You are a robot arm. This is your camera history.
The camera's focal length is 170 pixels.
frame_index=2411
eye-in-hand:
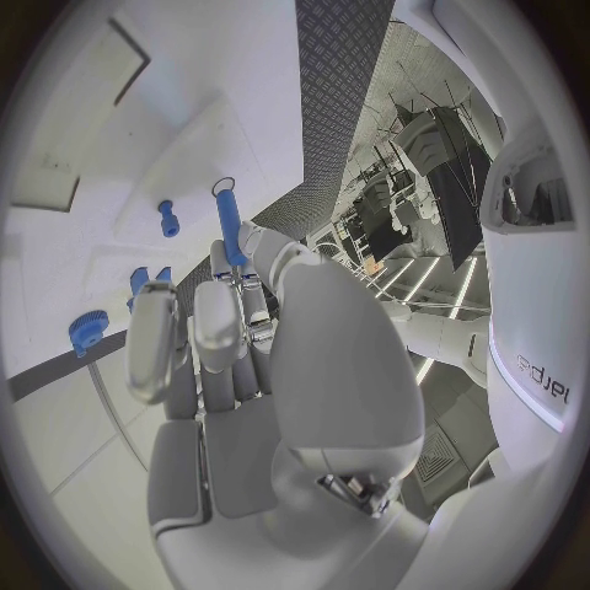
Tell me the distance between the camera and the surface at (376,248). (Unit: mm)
I'd estimate 2347 mm.

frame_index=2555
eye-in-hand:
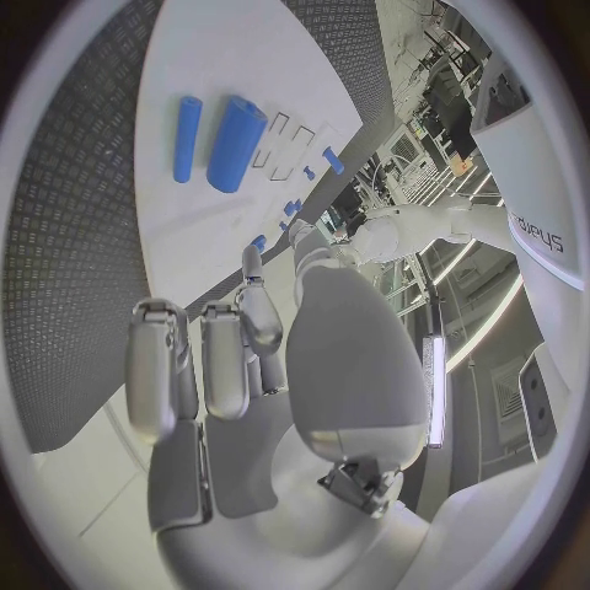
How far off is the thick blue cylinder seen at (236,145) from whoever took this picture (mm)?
The thick blue cylinder seen at (236,145) sits about 101 mm away.

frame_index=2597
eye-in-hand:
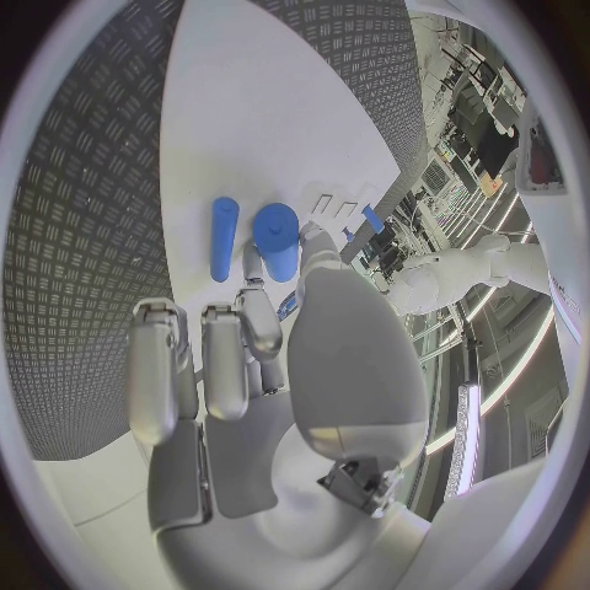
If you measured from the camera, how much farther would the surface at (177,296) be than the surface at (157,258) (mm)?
Roughly 33 mm farther from the camera.

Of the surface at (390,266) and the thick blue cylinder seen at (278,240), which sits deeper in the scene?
Farther: the surface at (390,266)

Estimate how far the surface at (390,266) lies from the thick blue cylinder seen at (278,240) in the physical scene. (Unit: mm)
approx 1981 mm

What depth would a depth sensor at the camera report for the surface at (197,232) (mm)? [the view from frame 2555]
It's 187 mm away.

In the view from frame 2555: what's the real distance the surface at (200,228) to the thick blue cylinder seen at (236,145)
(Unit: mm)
Around 114 mm, point to point.

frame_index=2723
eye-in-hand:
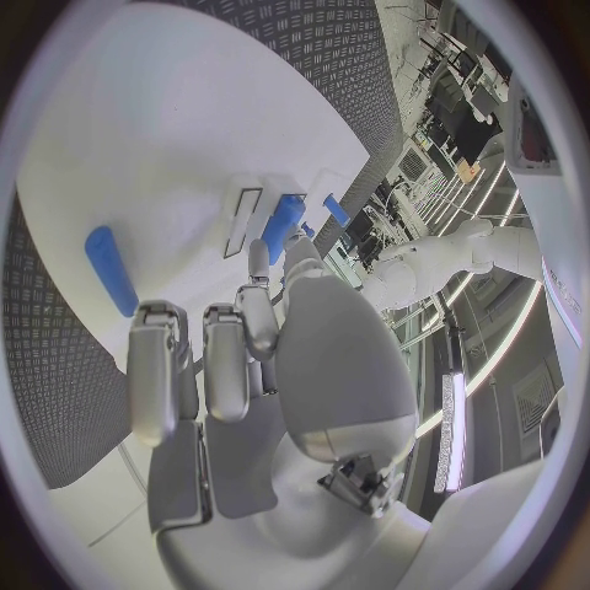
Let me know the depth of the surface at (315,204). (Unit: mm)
I'd say 224 mm.

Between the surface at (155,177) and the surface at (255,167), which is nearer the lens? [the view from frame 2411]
The surface at (155,177) is closer.

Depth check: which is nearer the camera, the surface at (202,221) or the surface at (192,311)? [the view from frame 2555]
Closer: the surface at (202,221)

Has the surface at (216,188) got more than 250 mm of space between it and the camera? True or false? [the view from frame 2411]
false

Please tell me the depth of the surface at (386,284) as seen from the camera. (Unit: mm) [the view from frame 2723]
311 mm from the camera.

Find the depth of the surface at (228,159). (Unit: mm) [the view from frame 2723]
Its depth is about 83 mm.

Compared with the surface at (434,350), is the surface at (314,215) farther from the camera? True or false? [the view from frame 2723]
false

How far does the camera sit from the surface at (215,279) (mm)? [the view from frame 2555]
Its depth is about 360 mm.

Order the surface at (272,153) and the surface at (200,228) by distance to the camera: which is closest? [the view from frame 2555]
The surface at (272,153) is closer.

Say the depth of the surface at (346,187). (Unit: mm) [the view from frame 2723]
Approximately 270 mm.

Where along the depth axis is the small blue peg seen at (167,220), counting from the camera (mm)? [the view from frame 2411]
95 mm from the camera.

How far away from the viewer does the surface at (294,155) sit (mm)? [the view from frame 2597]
95 mm or so.

